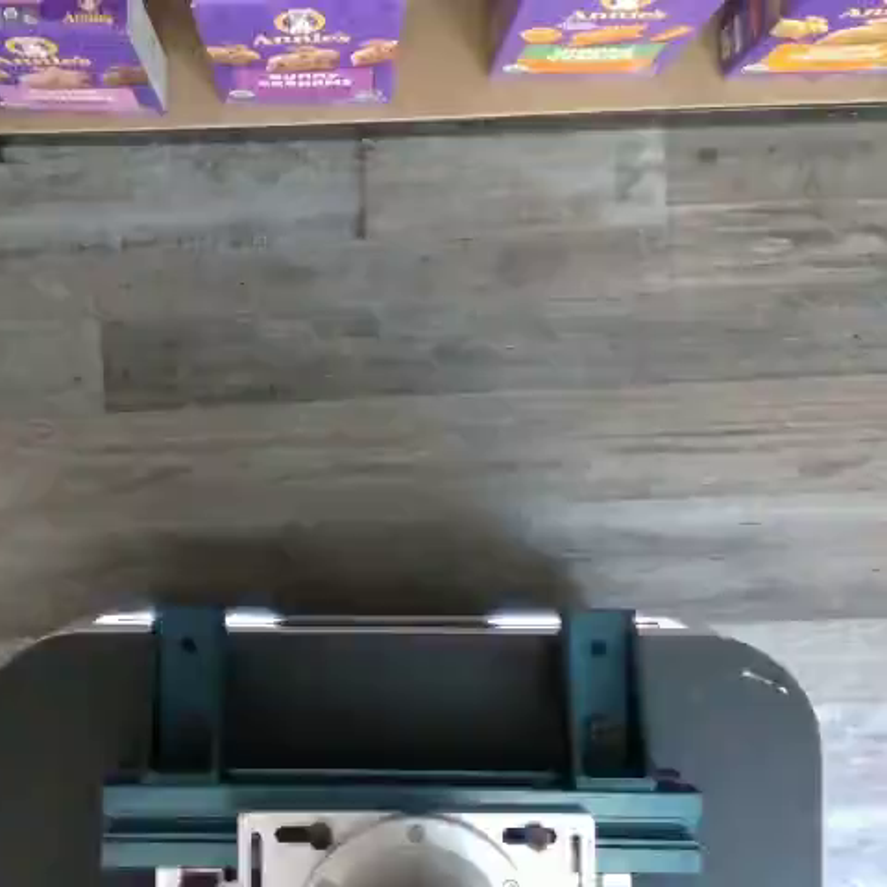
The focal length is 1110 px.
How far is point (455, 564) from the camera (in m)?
0.981
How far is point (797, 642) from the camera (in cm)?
97.0
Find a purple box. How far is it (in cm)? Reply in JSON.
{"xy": [278, 54], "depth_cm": 80.5}
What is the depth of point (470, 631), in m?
0.656
